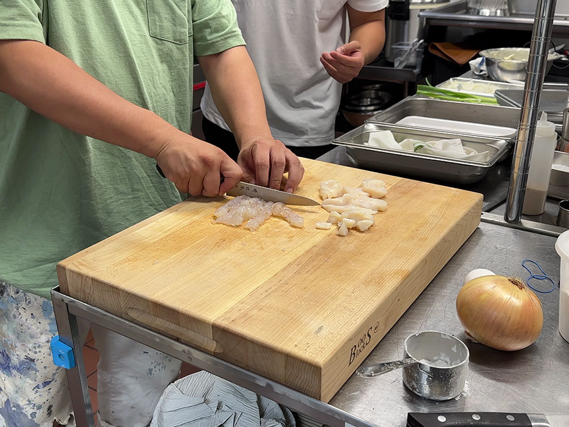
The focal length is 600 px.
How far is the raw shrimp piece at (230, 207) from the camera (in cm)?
116.2
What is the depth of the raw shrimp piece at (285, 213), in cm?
112.9
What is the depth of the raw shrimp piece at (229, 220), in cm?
111.1
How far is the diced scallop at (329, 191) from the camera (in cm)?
123.3
